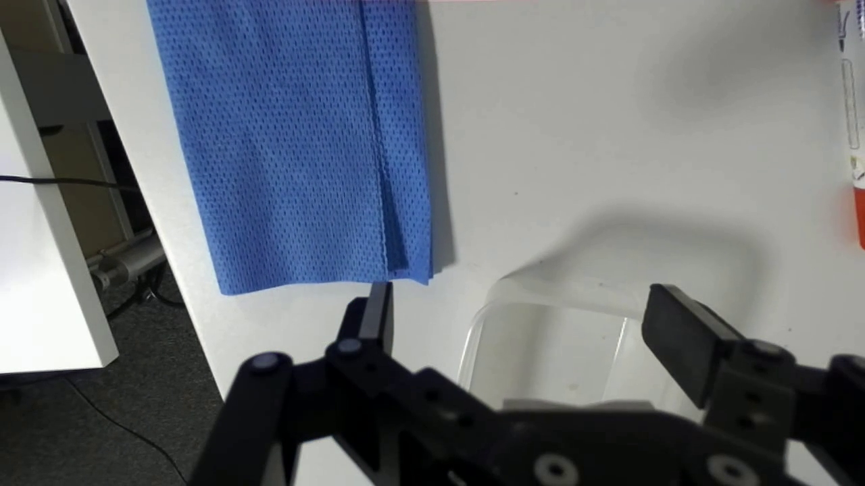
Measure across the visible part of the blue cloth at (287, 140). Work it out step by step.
Actual span ≈ 13.1 cm
Edge pixels: (182, 147), (424, 133)
Span in the image = √((424 − 182)² + (147 − 133)²) = 242 px
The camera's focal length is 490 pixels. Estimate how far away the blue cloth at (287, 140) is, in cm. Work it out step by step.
Depth = focal length × actual span ÷ span in the image = 490 × 13.1 ÷ 242 = 26.5 cm
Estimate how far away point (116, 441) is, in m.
1.65
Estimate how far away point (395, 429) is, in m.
0.10
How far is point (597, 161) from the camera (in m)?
0.27
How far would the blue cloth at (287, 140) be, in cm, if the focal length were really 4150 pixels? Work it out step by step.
Depth = focal length × actual span ÷ span in the image = 4150 × 13.1 ÷ 242 = 224.6 cm
